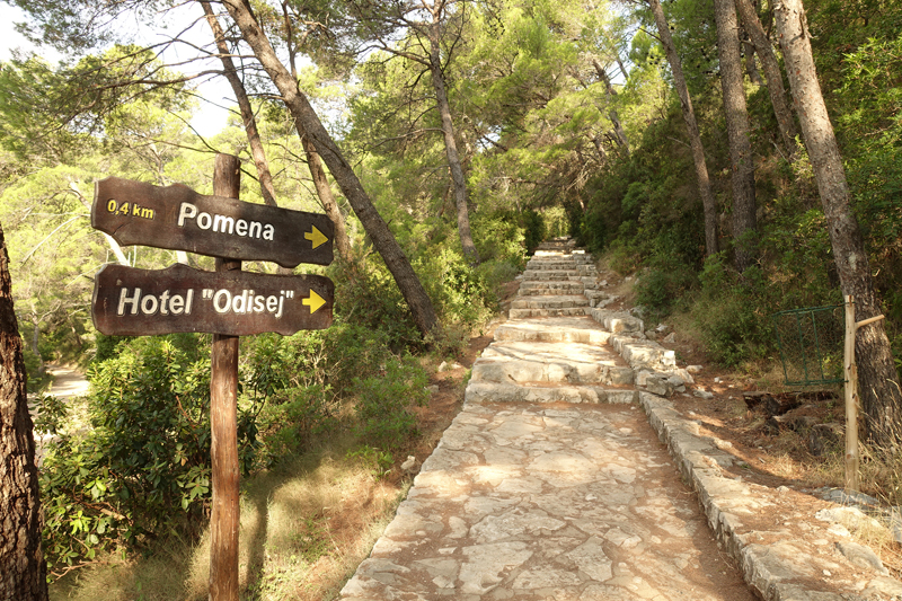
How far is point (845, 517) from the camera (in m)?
2.719
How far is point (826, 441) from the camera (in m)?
3.898
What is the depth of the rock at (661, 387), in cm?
572.3
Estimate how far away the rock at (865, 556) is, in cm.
237.9
